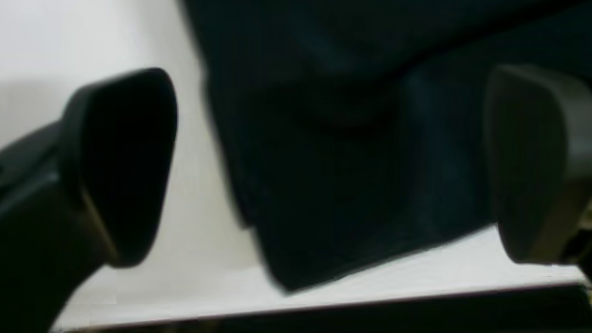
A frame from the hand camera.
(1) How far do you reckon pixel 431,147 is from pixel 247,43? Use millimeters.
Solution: 73 millimeters
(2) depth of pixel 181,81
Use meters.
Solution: 0.175 meters
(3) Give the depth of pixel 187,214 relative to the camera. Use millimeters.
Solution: 198 millimeters
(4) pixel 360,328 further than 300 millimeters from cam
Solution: Yes
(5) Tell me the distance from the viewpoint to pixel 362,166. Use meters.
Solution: 0.165 meters
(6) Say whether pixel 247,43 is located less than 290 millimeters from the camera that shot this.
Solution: Yes
